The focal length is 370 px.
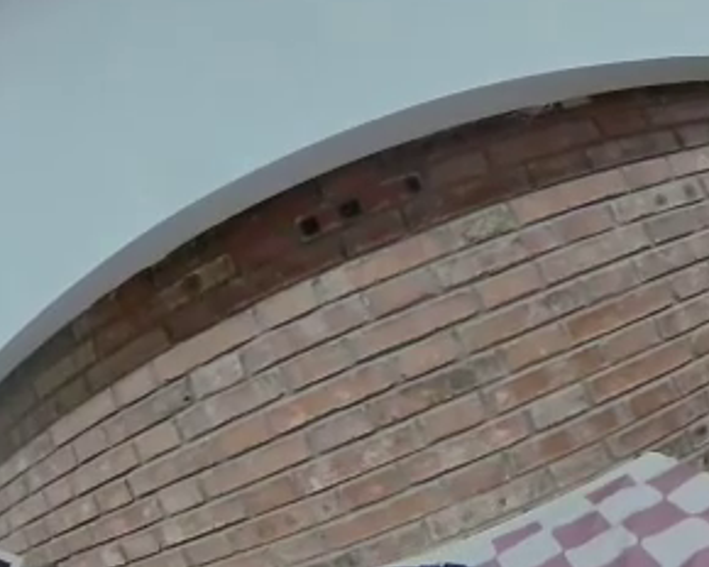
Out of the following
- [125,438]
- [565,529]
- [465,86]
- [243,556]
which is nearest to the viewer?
[565,529]

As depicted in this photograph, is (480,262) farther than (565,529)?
Yes

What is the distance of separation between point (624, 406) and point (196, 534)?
0.863m

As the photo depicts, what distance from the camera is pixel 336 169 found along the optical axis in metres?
0.700

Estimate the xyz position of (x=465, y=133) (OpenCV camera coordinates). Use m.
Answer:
(0.192, -0.286, 0.673)

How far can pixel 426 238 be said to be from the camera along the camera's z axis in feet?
2.114

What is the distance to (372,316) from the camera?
63.3 centimetres

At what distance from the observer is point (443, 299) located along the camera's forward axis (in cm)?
61.7

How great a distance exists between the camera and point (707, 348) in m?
0.502

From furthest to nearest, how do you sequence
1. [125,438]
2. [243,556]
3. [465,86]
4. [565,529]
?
[125,438], [243,556], [465,86], [565,529]

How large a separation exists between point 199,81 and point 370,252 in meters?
0.416

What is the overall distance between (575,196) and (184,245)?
28.81 inches

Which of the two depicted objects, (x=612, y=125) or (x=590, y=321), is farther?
(x=612, y=125)

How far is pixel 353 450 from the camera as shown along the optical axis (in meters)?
0.593

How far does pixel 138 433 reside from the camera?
0.680 meters

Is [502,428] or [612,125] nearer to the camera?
[502,428]

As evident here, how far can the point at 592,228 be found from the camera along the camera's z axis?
1.953 ft

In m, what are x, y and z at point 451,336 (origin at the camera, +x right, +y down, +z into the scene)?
(0.160, 0.085, 0.602)

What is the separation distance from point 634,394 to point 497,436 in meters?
0.273

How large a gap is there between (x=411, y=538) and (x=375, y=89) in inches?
29.20

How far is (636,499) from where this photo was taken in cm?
36.8

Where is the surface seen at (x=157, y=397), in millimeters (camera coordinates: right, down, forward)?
(-389, 198, 684)

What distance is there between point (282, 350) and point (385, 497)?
1.029ft
